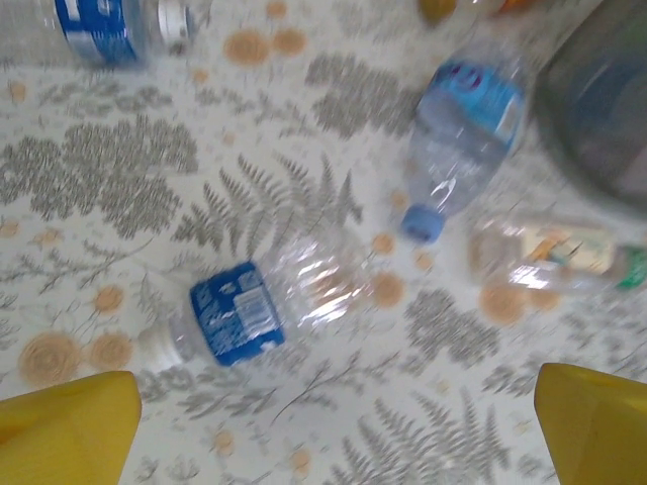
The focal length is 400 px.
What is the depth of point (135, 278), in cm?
30.2
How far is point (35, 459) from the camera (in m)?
0.06
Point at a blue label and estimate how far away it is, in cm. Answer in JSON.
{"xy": [239, 322], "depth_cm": 24.6}
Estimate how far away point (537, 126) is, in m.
0.39
